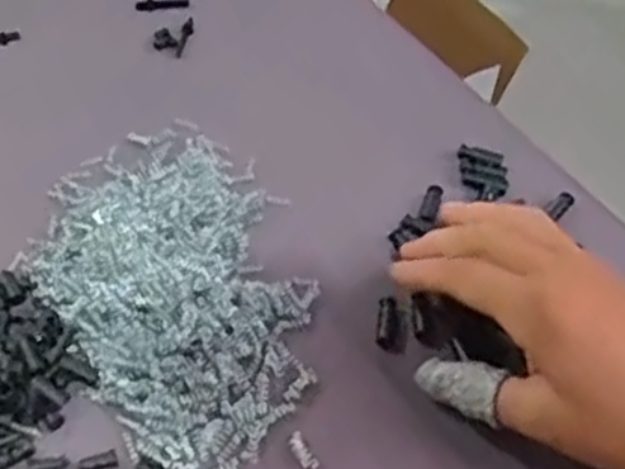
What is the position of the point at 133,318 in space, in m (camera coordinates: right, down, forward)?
(-0.083, 0.039, 0.411)

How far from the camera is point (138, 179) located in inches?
18.88

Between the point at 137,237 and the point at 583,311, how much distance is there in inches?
8.38

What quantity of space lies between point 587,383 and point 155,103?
12.36 inches

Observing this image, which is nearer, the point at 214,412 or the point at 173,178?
the point at 214,412

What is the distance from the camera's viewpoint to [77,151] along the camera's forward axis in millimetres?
525

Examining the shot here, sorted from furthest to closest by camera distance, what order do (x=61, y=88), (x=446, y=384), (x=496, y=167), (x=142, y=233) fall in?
(x=61, y=88) > (x=496, y=167) > (x=142, y=233) > (x=446, y=384)

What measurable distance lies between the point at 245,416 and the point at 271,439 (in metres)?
0.016

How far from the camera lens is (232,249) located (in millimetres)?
457

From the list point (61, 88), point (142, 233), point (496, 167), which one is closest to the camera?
point (142, 233)

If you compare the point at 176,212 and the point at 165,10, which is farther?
the point at 165,10

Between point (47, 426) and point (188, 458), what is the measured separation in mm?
66

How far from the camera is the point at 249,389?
404 millimetres

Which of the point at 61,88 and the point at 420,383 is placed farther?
the point at 61,88

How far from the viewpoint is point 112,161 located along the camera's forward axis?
0.504 meters

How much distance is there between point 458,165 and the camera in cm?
51.1

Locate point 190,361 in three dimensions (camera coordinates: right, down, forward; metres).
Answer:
(-0.056, 0.059, 0.409)

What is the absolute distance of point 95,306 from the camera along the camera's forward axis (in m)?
0.417

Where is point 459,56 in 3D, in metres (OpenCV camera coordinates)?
(0.186, -0.226, 1.123)

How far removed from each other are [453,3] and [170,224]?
755 millimetres

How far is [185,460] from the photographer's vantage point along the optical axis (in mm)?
381

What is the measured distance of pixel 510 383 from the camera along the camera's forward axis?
0.376m

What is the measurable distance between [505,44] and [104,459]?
32.07 inches
